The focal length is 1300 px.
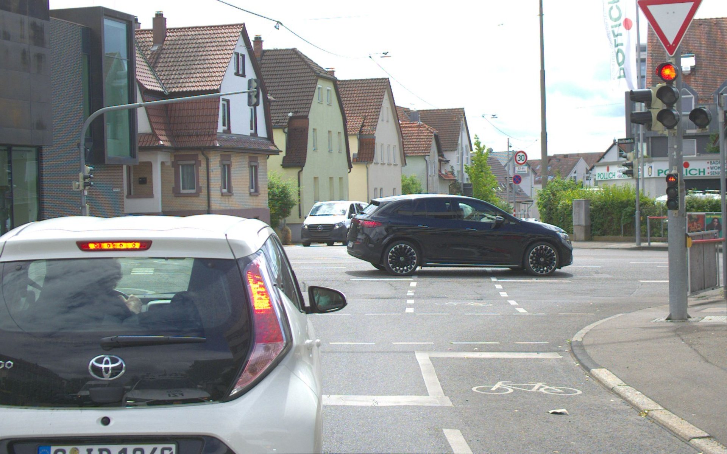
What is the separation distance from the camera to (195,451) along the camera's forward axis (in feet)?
15.6

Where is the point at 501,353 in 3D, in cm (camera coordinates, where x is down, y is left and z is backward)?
(138, -148, -1367)

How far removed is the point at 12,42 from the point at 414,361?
34576mm

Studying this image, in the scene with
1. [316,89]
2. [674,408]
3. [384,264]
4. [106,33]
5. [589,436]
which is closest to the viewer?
[589,436]

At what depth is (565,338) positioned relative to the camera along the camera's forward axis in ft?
49.9

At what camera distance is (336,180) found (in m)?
78.8

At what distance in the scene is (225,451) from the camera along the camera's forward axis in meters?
4.77

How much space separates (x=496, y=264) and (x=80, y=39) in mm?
27671

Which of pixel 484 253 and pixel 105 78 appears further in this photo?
pixel 105 78

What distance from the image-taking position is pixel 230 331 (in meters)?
4.96

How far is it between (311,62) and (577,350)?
65.9 metres

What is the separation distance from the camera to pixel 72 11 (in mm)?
51884

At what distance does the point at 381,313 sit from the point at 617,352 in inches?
230

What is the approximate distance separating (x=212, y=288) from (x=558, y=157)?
176ft

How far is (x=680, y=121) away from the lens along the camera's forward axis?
78.9 meters

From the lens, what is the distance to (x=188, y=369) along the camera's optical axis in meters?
4.85

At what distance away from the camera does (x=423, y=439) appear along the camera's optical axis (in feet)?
28.0

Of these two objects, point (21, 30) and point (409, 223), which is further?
point (21, 30)

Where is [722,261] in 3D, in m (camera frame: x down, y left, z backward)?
(0.60, -5.66, -20.30)

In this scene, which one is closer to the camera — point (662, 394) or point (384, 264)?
point (662, 394)

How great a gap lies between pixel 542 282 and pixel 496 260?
1248 millimetres

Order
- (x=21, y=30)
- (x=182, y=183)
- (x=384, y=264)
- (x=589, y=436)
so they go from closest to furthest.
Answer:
(x=589, y=436) → (x=384, y=264) → (x=21, y=30) → (x=182, y=183)

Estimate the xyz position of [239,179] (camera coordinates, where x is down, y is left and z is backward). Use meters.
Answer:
(-2.12, 6.01, -64.30)
